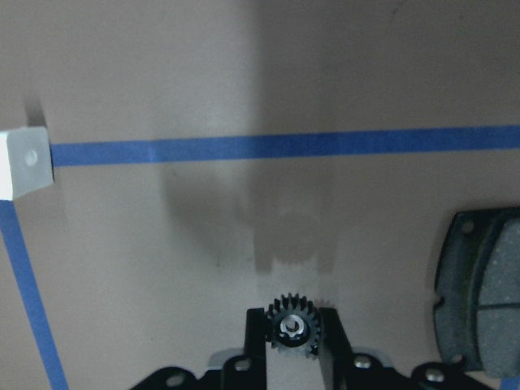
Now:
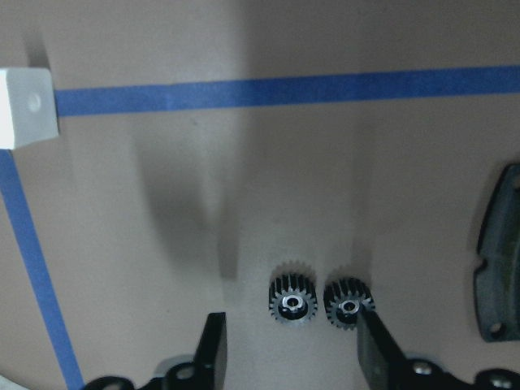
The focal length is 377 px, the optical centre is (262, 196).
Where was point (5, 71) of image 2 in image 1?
[5, 133]
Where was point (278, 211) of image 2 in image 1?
[250, 251]
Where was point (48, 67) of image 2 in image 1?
[44, 124]
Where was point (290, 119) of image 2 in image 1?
[259, 170]
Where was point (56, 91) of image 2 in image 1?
[51, 145]
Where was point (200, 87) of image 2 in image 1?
[178, 143]
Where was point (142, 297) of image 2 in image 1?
[127, 327]
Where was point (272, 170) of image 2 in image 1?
[244, 214]
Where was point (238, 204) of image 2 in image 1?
[214, 244]
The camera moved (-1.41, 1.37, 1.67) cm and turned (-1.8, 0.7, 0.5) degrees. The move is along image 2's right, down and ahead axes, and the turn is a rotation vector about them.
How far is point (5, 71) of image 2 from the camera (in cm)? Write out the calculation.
Same point in image 1: (5, 133)
Lens distortion: small
Corrected for the turn = (5, 133) rotated by (1.8, -0.7, -0.5) degrees = (-4, 122)
Disparity in y = 122 - 71 = 51 px
Pixels from centre = 122 - 196 = -74 px
Depth = (focal length * move down - pixels from centre * move ahead) / disparity = (377 * 1.37 - (-74) * 1.67) / 51 = (516.49 - (-123.58)) / 51 = 640.07 / 51 = 12.6 cm
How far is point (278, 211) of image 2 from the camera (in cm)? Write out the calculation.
Same point in image 1: (250, 251)
Lens distortion: small
Corrected for the turn = (250, 251) rotated by (1.8, -0.7, -0.5) degrees = (246, 239)
Disparity in x = 246 - 278 = -32 px
Pixels from centre = 246 - 262 = -16 px
Depth = (focal length * move right - pixels from centre * move ahead) / disparity = (377 * (-1.41) - (-16) * 1.67) / (-32) = (-531.57 - (-26.72)) / (-32) = -504.85 / (-32) = 15.8 cm
